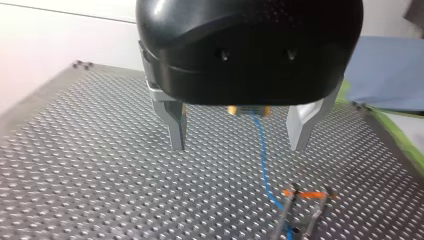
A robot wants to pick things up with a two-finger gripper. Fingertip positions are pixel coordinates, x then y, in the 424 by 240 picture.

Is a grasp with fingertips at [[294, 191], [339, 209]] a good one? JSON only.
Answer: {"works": true}

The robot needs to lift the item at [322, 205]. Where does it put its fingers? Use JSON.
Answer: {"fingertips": [[313, 214], [319, 190]]}

